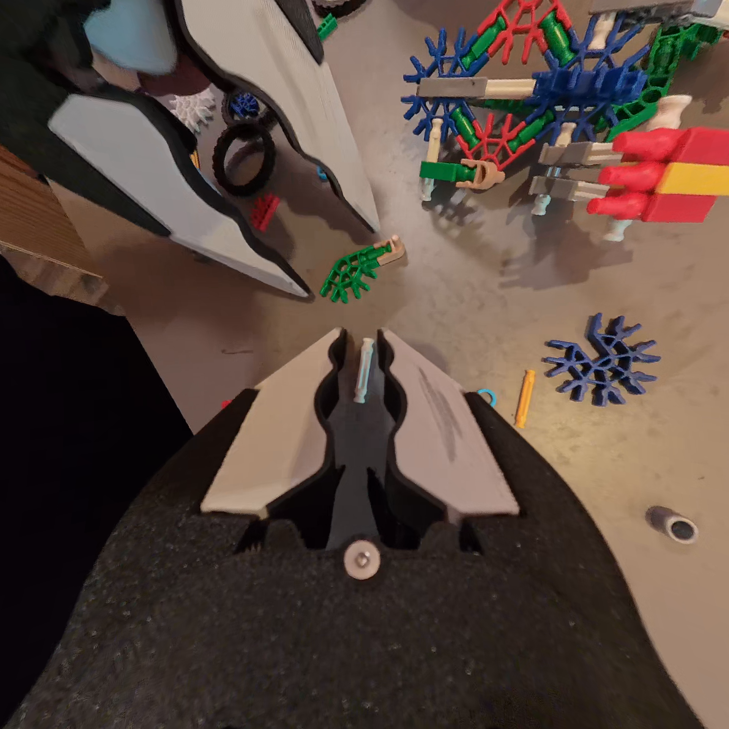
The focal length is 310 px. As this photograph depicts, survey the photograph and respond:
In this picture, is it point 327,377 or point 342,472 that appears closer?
point 327,377

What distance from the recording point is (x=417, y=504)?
0.230ft

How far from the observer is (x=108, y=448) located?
0.19m

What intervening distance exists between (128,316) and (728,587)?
1.124 ft

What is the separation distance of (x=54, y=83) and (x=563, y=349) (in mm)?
198

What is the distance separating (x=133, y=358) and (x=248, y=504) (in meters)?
0.24

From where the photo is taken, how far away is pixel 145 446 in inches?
8.33

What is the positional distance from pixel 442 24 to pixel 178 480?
25.0 cm

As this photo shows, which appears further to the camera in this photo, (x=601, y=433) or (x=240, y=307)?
(x=240, y=307)

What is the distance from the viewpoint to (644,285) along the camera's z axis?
127mm

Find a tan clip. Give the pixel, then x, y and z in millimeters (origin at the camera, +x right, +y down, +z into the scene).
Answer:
(390, 248), at (14, -61, 160)

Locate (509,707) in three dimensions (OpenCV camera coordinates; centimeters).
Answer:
(1.8, 4.2, 3.8)

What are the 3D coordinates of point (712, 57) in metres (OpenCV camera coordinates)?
(0.145, -0.128, 0.128)

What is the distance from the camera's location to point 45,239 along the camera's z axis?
0.61 m

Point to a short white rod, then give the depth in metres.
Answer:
[365, 369], 0.151 metres

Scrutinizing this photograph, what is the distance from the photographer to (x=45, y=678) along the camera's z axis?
0.04 meters

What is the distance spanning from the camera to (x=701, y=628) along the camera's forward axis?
0.11 meters

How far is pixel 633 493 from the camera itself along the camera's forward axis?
0.396ft
